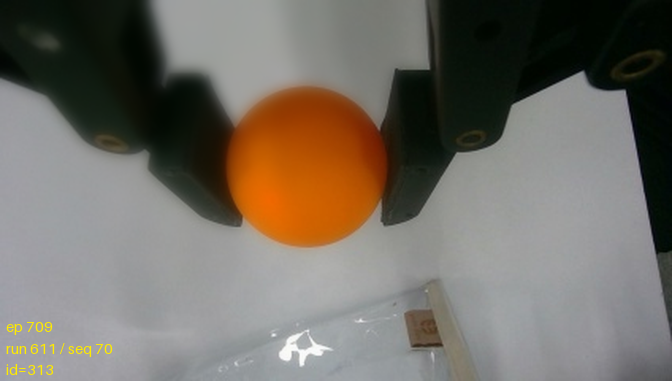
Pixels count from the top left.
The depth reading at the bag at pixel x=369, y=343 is twenty-five centimetres.
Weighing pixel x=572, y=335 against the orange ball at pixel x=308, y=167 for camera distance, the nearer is the orange ball at pixel x=308, y=167.
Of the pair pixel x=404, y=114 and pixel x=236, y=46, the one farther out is pixel x=236, y=46.
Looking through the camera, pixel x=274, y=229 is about nine centimetres away.
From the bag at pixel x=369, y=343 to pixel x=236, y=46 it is twenty-two centimetres.
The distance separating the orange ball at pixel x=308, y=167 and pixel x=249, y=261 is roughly seventeen centimetres.
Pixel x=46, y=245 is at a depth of twenty-three centimetres.
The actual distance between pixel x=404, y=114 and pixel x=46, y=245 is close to twenty-six centimetres.
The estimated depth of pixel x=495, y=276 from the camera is twenty-five centimetres.
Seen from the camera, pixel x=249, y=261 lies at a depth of twenty-three centimetres.
